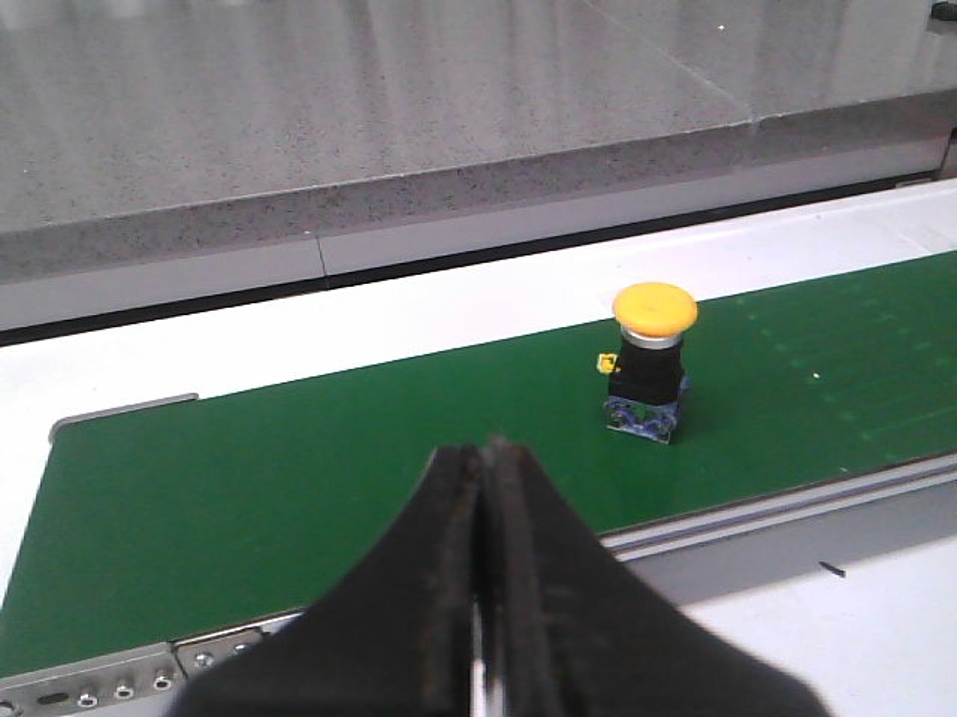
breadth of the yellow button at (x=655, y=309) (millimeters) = 35
